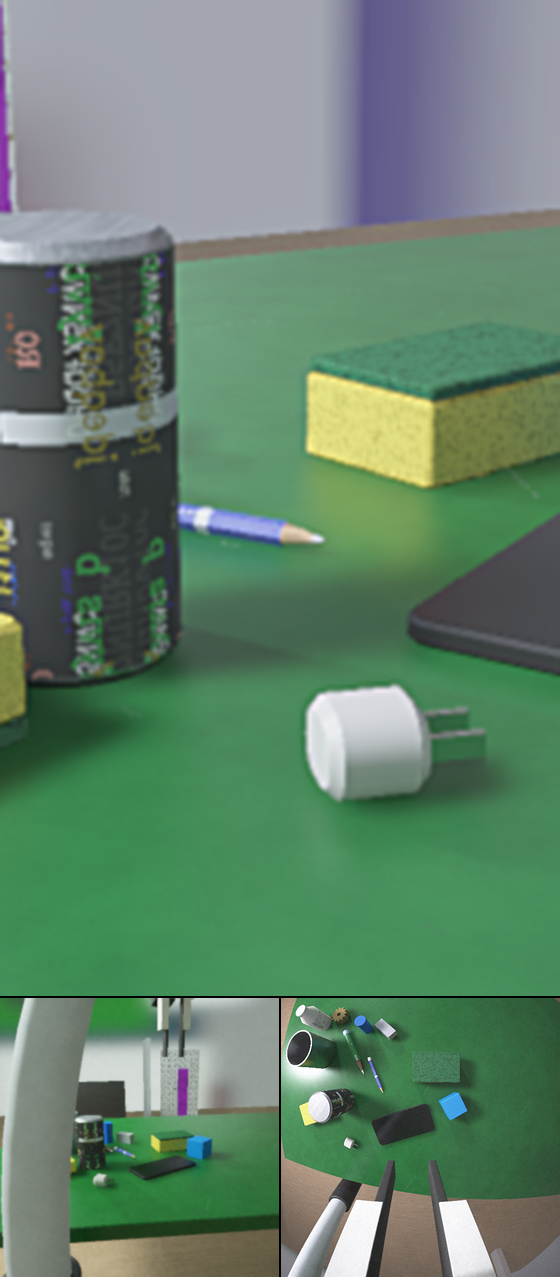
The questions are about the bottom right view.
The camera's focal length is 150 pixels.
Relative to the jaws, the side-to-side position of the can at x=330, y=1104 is 6.3 inches to the left.
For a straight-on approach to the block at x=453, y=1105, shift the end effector 3.6 inches to the right and 1.4 inches up.
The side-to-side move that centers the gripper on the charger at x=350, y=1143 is 6.8 inches to the left.
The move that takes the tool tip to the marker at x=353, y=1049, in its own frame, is 5.9 inches to the left, 7.2 inches up and 9.4 inches forward.
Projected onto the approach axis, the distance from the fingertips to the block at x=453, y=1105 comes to 8.1 inches.
